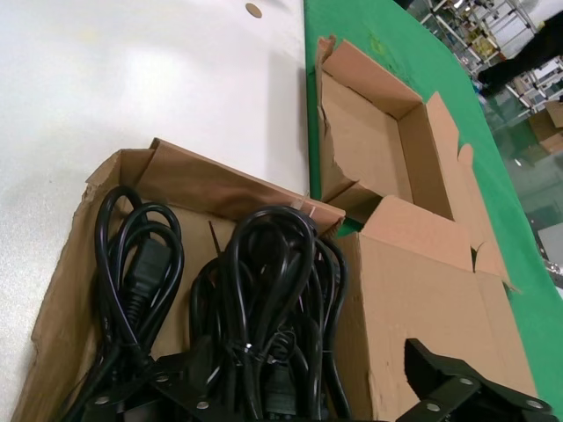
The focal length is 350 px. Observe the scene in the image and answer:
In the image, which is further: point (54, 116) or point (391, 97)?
point (391, 97)

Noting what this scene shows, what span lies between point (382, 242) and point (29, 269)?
0.910 ft

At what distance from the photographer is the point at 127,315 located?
197mm

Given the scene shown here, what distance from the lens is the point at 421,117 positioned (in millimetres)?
536

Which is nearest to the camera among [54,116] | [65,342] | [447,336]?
[65,342]

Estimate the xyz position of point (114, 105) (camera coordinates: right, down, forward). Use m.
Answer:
(-0.141, -0.090, 0.286)

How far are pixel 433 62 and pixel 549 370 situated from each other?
68.4 cm

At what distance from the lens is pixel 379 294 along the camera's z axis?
0.985ft

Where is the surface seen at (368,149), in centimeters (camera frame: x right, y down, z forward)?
(11.8, -8.8, 48.1)

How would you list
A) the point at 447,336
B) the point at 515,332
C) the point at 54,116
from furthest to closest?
the point at 515,332 → the point at 447,336 → the point at 54,116

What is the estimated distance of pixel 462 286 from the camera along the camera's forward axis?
0.368m

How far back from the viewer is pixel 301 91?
45.9 centimetres

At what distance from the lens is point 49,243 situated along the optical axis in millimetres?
213

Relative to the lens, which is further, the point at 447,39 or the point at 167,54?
the point at 447,39

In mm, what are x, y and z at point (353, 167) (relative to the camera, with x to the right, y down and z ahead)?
(89, -59, 443)

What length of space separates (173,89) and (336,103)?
0.776 ft

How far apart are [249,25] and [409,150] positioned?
296mm

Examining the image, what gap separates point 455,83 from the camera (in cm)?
86.3

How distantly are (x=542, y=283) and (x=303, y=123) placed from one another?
0.551 metres

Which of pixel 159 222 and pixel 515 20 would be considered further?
pixel 515 20

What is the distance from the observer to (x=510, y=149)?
372.9 centimetres

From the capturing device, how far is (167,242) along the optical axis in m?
0.242

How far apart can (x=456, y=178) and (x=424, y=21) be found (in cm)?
441.5
